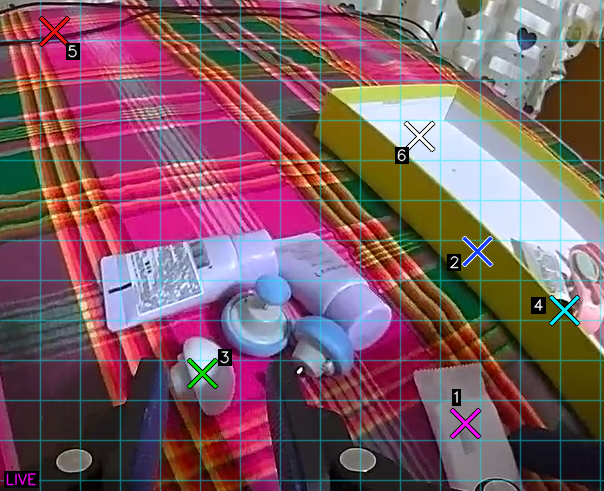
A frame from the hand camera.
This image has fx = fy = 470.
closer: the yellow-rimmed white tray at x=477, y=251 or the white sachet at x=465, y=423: The white sachet.
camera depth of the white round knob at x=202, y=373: 138mm.
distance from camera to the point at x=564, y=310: 189mm.
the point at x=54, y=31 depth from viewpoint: 358mm.
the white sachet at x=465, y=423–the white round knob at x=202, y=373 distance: 106mm.
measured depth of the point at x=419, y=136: 340mm.
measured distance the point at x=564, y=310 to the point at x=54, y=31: 444mm.
